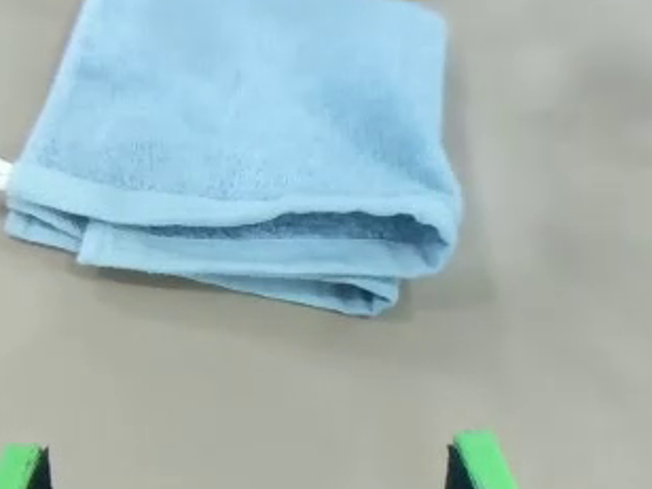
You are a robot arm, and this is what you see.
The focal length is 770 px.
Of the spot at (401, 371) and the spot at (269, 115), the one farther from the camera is the spot at (269, 115).
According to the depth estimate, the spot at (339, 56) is 38 cm from the camera.
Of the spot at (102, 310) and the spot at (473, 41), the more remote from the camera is the spot at (473, 41).
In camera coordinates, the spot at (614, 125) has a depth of 41 cm.
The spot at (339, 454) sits 28 cm from the camera.
